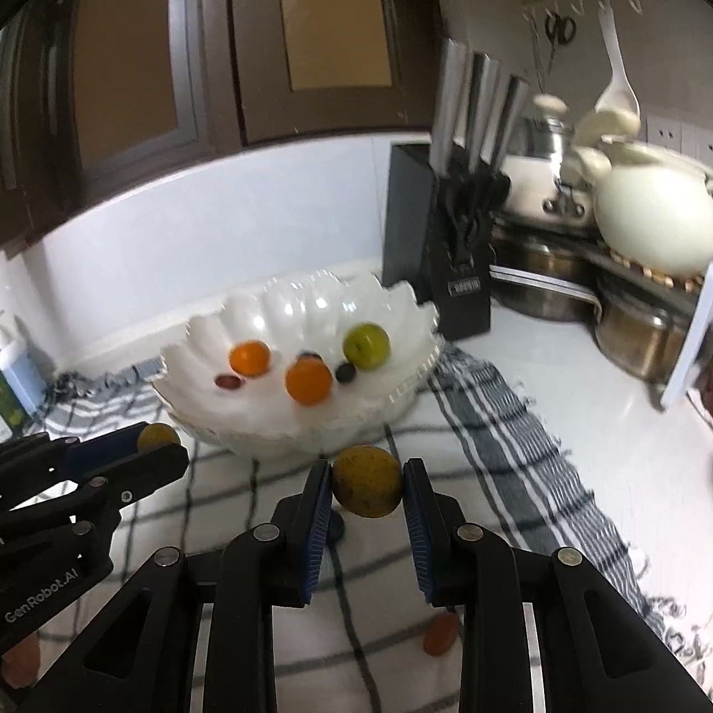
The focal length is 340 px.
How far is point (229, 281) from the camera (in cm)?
44.5
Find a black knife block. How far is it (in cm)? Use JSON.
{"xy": [436, 236], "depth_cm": 32.2}
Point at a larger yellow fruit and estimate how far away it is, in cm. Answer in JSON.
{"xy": [367, 481], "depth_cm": 11.2}
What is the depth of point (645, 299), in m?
0.261
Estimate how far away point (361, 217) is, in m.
0.461
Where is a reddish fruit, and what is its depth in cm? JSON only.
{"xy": [440, 632], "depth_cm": 14.9}
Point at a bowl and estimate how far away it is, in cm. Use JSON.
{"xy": [417, 329], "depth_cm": 33.5}
